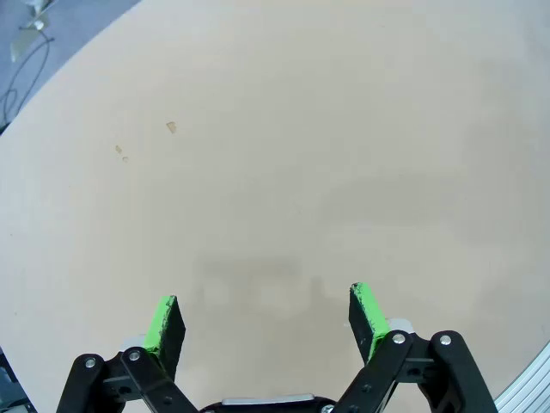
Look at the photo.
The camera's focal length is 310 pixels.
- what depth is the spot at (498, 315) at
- approx. 22.9 centimetres
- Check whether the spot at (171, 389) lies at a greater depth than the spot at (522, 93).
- no
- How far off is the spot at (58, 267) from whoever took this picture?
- approx. 27.3 centimetres
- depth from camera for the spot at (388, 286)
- approx. 24.3 centimetres
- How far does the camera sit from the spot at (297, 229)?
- approx. 25.5 centimetres
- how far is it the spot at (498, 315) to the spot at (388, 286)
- approx. 12.4 centimetres
